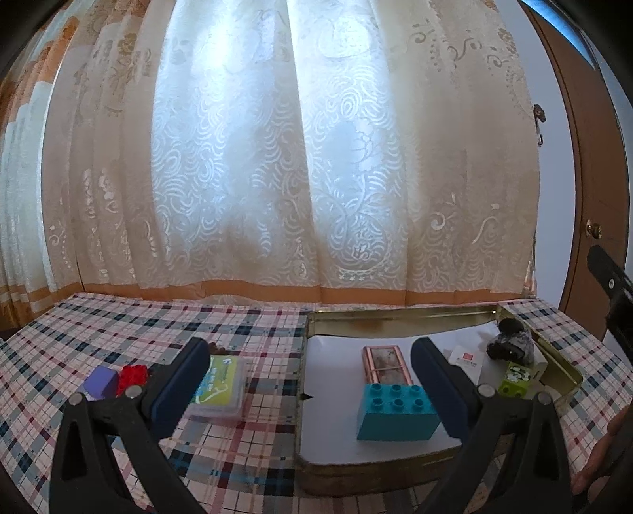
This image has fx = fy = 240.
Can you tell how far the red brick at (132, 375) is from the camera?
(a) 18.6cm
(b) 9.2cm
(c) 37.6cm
a
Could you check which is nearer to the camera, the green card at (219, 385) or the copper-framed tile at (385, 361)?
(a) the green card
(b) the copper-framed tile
a
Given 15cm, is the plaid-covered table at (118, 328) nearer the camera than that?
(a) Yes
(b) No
b
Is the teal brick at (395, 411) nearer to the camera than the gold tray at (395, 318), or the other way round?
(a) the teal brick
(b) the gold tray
a
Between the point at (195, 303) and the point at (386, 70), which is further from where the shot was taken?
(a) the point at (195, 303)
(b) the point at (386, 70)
a
